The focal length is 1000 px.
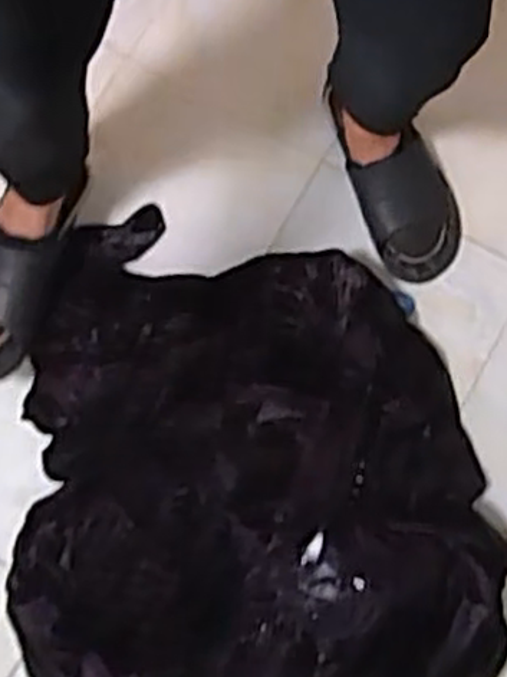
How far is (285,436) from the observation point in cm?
107.4

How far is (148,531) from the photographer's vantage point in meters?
1.114

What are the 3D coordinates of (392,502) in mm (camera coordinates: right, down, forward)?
(144, 165, 1047)

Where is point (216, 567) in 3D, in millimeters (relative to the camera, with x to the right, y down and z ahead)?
(-36, 241, 1134)

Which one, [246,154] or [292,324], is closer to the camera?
[292,324]

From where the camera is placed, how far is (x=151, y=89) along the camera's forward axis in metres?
1.284

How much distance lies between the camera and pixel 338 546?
1.066 m

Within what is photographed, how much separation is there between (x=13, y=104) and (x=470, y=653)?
2.352ft

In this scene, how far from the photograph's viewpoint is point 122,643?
1144 millimetres

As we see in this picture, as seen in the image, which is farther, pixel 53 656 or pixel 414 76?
pixel 53 656

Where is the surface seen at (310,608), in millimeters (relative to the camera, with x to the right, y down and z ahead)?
(62, 273, 1075)

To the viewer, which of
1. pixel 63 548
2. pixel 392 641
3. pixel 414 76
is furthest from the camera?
pixel 63 548

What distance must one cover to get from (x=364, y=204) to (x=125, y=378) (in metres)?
0.340

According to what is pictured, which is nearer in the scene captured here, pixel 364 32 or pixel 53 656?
pixel 364 32

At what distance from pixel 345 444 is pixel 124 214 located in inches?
16.17

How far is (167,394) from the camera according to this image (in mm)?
1141

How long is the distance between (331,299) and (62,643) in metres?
0.471

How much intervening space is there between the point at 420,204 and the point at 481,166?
4.00 inches

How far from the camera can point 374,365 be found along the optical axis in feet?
3.703

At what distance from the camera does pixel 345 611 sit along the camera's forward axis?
1.076m

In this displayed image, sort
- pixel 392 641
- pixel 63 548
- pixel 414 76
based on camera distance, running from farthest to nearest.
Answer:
pixel 63 548
pixel 392 641
pixel 414 76

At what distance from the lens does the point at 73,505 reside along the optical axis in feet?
3.880

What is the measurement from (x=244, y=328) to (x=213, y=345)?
0.040m
